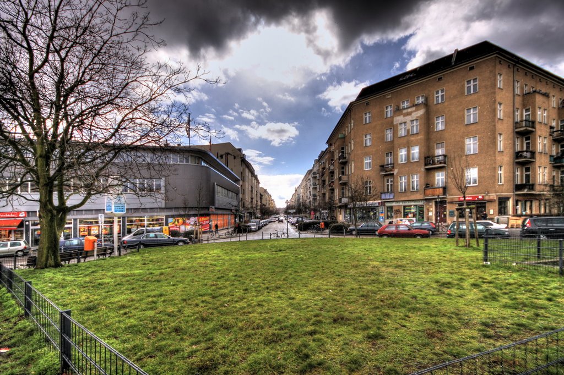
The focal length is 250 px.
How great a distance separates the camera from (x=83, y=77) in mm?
8773

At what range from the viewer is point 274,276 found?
8.91 m

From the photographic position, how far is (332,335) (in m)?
4.57

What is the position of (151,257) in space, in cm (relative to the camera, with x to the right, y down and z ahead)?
(-737, 397, 1416)

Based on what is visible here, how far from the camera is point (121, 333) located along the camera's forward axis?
4.80 meters

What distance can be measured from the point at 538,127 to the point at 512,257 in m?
33.2

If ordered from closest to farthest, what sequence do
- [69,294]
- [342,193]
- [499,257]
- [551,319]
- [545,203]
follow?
[551,319] < [69,294] < [499,257] < [545,203] < [342,193]

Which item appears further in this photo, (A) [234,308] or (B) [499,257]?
(B) [499,257]

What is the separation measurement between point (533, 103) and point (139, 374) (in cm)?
4526

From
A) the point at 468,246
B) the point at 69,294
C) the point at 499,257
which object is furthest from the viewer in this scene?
the point at 468,246

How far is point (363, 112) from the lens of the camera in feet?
142

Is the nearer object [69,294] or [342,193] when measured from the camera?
[69,294]

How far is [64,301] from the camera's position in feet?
22.0

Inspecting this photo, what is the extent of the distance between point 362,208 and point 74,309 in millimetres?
38636

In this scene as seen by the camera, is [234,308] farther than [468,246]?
No

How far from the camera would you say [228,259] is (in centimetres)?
1259

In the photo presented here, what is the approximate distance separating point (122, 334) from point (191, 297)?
84.6 inches

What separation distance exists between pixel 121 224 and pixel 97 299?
3251 centimetres

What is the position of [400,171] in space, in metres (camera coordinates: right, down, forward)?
(17.53, -2.41, 37.16)

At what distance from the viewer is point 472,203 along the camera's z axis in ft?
97.9

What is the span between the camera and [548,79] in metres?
34.5

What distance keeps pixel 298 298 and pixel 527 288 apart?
628 centimetres

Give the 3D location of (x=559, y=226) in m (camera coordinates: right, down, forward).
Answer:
(18.55, 2.60, 16.75)
